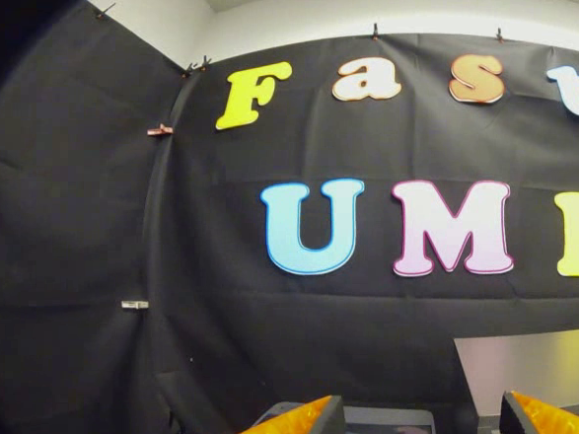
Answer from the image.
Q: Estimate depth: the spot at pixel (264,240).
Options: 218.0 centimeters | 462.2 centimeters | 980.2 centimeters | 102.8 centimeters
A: 102.8 centimeters
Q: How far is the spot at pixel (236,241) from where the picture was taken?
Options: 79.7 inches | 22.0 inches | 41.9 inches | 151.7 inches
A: 41.9 inches
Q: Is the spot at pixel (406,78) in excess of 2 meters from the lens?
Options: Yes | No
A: No
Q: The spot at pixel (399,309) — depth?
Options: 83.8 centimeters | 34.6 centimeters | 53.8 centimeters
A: 83.8 centimeters
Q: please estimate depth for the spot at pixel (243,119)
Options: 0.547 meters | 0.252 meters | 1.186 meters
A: 1.186 meters
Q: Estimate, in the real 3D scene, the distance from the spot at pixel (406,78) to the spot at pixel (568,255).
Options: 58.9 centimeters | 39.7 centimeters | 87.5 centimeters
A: 87.5 centimeters
